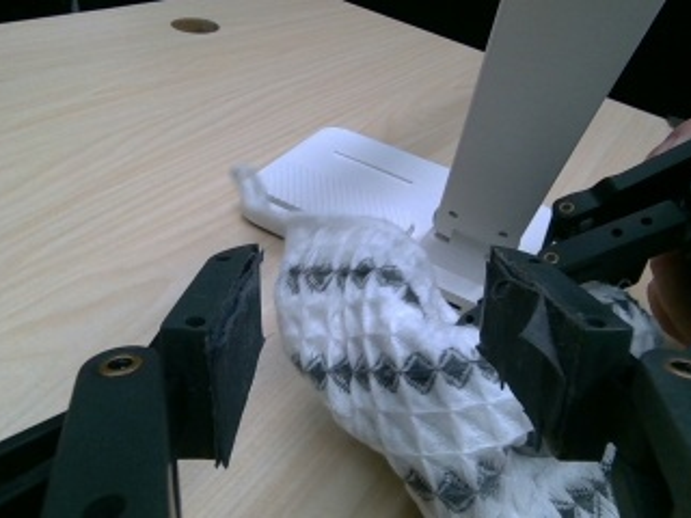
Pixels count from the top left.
Measured from the camera, the closer of pixel <402, 264> and pixel <283, 378> is pixel <402, 264>.
The depth of pixel <333, 70> is 45.6 cm.
In this image, the depth of pixel <540, 396> is roughly 8.2 cm.
From the lens, pixel <381, 309> is about 14.3 cm away.
The estimated depth of pixel <385, 322> from the camera is 13.9 cm.
A string stretched from pixel <381, 309> to pixel <402, 264> would measure 2.4 cm.
In the real scene, pixel <333, 70> and pixel <385, 322> are separated by 37.7 cm, point to point.
